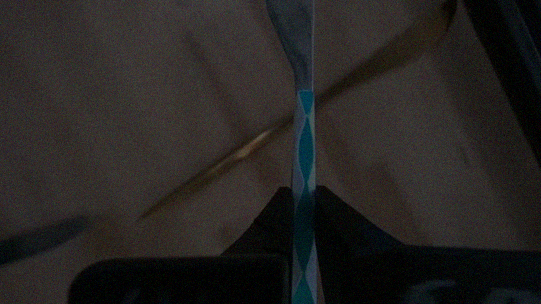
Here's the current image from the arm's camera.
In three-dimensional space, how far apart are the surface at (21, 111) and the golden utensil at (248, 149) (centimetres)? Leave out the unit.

15.8

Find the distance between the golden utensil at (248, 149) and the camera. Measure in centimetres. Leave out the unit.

16.5

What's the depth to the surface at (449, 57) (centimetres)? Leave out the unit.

14.4

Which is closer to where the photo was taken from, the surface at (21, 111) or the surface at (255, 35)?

surface at (255, 35)

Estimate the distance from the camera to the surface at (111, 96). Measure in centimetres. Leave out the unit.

17.3

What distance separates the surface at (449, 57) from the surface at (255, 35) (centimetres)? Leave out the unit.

10.5

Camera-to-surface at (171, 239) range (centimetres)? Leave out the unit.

18.2

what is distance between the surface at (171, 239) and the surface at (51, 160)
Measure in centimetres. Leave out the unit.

9.9

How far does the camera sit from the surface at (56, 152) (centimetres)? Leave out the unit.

18.4

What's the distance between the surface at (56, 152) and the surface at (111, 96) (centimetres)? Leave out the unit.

5.8

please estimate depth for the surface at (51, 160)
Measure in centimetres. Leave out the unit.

18.5

